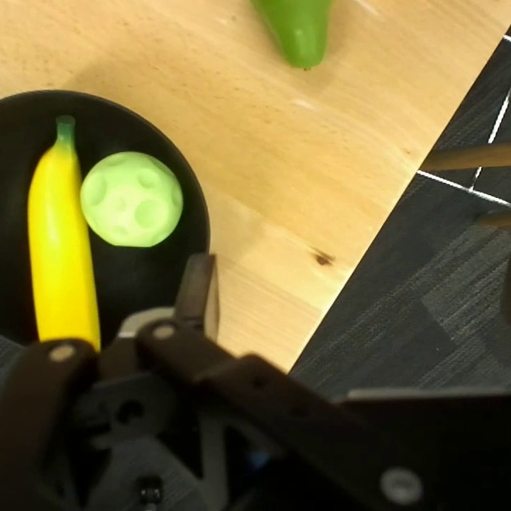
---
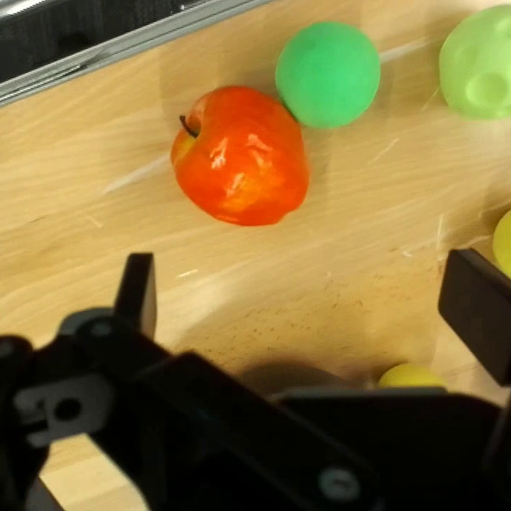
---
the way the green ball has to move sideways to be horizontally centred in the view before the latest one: right.
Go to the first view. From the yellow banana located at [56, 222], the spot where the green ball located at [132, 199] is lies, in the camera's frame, 56mm right, 13mm up and 18mm back.
